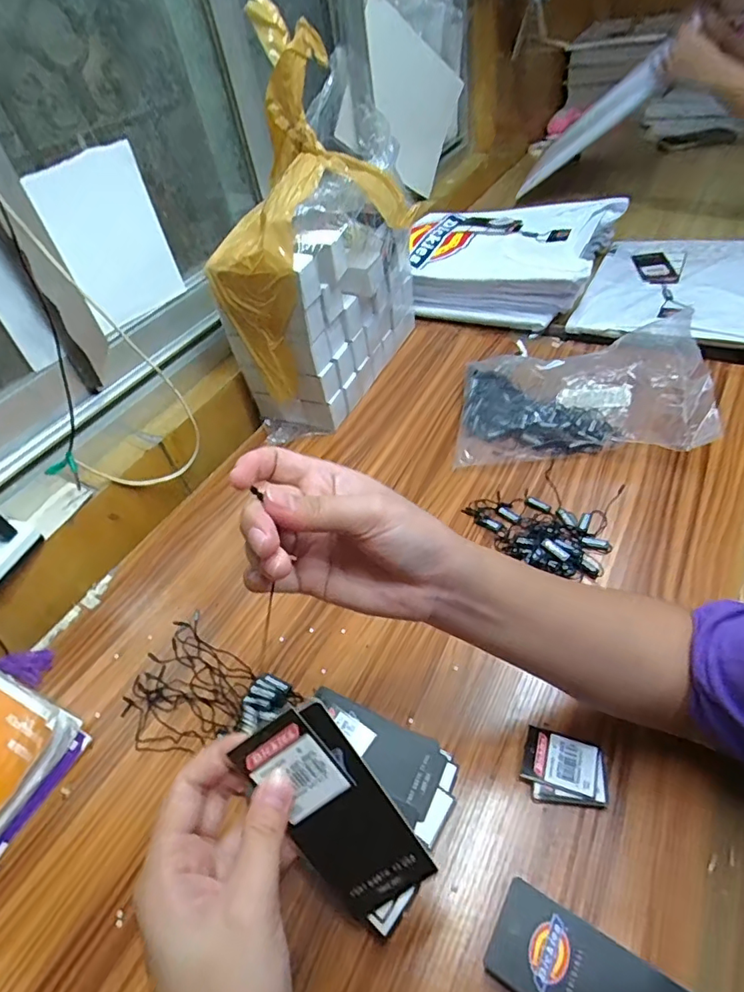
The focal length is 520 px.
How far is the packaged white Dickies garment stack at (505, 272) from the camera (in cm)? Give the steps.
Opposite edges: (410, 232), (625, 213)
Real size ≈ 36.2 cm
Size in pixels = sqrt((625 - 410)^2 + (232 - 213)^2) = 216 px
Depth = focal length * real size / size in pixels = 520 * 36.2 / 216 = 87.1 cm
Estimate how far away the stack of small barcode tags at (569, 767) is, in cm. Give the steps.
Opposite edges: (520, 769), (606, 770)
Real size ≈ 6.2 cm
Size in pixels = sqrt((606 - 520)^2 + (770 - 769)^2) = 86 px
Depth = focal length * real size / size in pixels = 520 * 6.2 / 86 = 37.5 cm
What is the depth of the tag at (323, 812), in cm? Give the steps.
Opposite edges: (268, 722), (396, 899)
Real size ≈ 10.3 cm
Size in pixels = sqrt((396 - 268)^2 + (899 - 722)^2) = 218 px
Depth = focal length * real size / size in pixels = 520 * 10.3 / 218 = 24.6 cm
